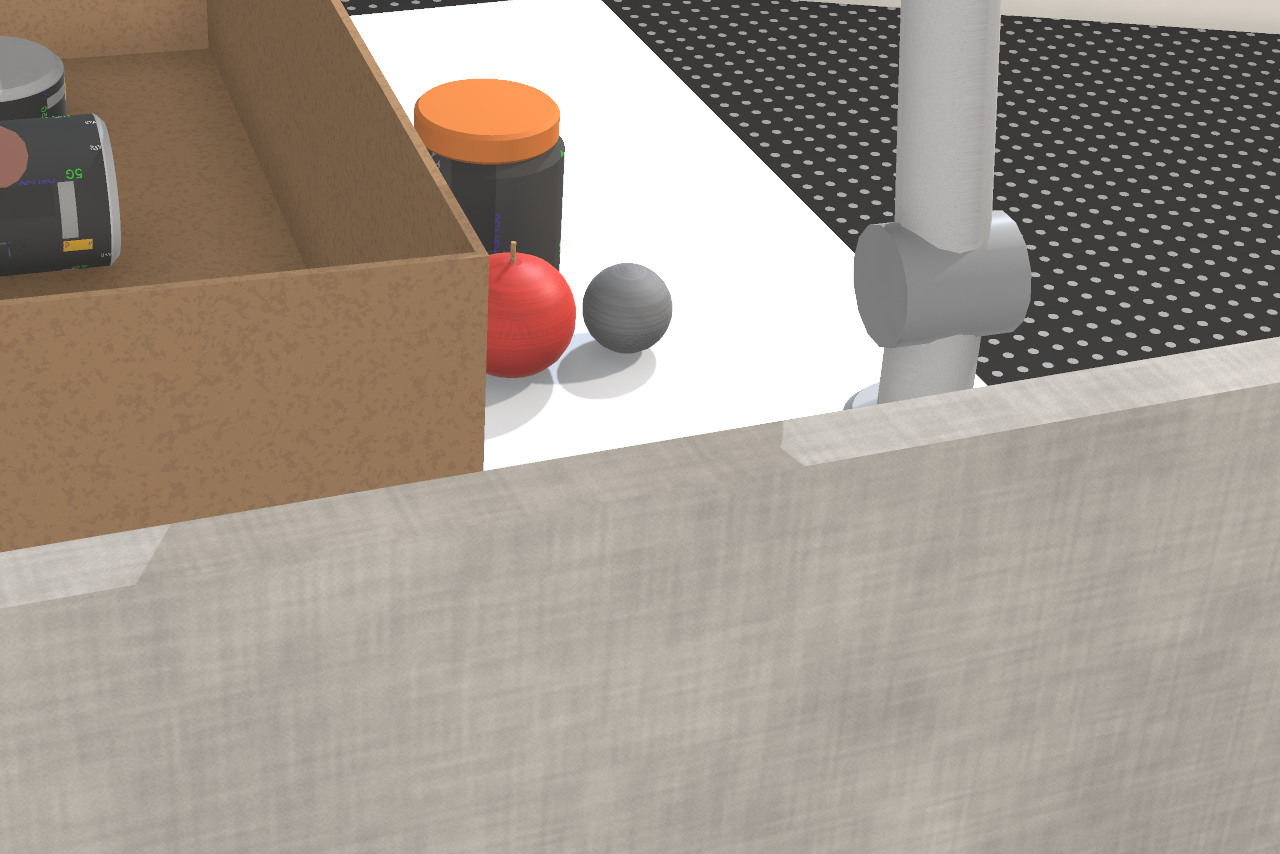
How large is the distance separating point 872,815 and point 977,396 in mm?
118

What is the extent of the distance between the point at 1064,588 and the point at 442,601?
0.557 ft

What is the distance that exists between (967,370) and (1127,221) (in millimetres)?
2420

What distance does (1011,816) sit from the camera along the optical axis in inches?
25.23

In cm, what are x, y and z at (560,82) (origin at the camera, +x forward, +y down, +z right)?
(139.7, -20.3, -4.7)

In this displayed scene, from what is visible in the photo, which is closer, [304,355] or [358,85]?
[304,355]

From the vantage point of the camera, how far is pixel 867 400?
1.036m

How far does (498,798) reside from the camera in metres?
0.565

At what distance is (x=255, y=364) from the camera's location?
0.833m

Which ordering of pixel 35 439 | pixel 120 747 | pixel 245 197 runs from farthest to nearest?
pixel 245 197 → pixel 35 439 → pixel 120 747

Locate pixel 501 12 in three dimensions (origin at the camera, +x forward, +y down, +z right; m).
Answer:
(1.485, -0.260, -0.087)

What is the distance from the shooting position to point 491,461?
104.1 cm

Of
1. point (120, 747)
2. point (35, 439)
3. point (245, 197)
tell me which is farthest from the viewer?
point (245, 197)

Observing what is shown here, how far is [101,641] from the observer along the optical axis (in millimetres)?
498

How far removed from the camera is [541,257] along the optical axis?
1143mm

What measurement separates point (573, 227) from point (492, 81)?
113mm

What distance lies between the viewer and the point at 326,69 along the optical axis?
41.92 inches

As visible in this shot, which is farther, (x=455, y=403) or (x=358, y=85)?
(x=358, y=85)

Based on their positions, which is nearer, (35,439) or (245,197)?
(35,439)

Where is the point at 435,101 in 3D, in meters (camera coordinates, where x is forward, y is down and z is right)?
(1.129, -0.155, -0.097)

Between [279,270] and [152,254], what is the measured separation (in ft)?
0.214

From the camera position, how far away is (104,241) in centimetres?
113.1

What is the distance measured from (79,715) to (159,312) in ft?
1.065
